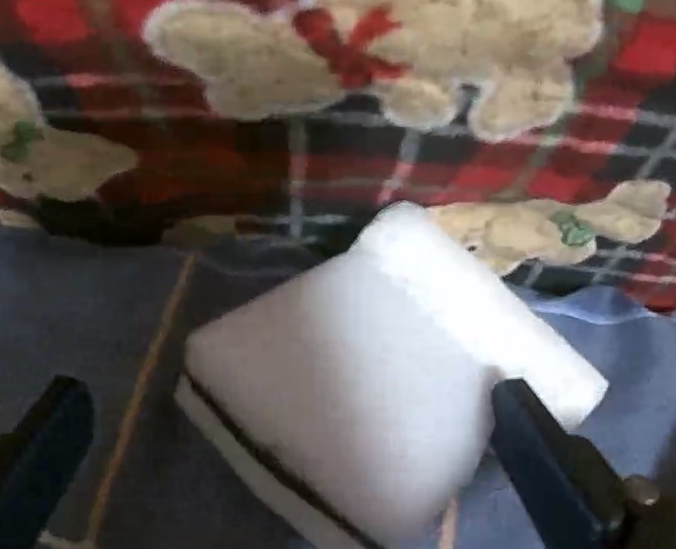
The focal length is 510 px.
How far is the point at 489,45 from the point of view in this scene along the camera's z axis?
0.253 feet

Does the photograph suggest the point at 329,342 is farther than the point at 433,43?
Yes

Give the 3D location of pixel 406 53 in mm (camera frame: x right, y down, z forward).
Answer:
(12, -37, 80)

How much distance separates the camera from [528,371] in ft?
0.39

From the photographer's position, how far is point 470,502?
4.81 inches

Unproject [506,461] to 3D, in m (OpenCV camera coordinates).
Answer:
(0.038, 0.042, 0.103)

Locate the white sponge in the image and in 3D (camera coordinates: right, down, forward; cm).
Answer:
(388, 389), at (1.1, 2.5, 10.7)

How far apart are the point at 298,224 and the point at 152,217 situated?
0.142 feet

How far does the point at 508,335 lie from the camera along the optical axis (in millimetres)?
122

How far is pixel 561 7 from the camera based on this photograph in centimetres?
6.9

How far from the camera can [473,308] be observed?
4.86 inches

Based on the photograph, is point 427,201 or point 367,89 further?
point 427,201

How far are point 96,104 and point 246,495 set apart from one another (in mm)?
98

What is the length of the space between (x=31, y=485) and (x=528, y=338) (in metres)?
0.12

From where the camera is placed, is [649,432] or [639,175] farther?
[649,432]

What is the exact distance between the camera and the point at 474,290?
126mm

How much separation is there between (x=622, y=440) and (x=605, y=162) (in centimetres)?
8.6

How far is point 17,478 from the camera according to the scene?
0.229ft
